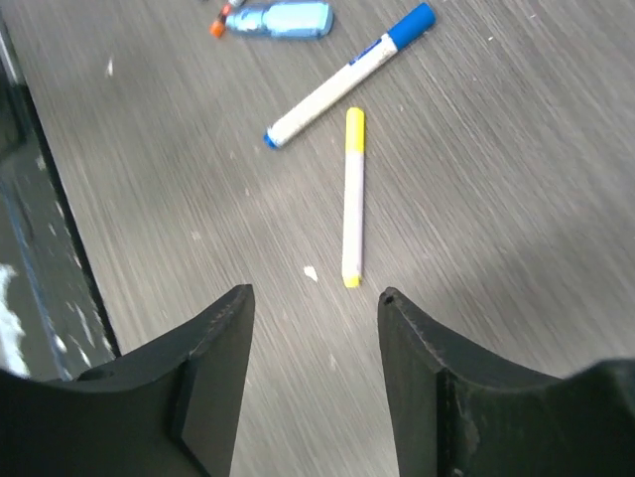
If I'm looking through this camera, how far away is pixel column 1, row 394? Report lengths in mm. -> roughly 38 mm
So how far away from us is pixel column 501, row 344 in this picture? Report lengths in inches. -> roughly 10.3 in
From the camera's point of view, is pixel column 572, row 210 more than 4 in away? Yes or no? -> yes
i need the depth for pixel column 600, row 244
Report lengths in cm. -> roughly 24.5 cm
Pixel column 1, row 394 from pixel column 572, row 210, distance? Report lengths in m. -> roughly 0.280 m
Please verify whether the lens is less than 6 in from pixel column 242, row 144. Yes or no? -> no
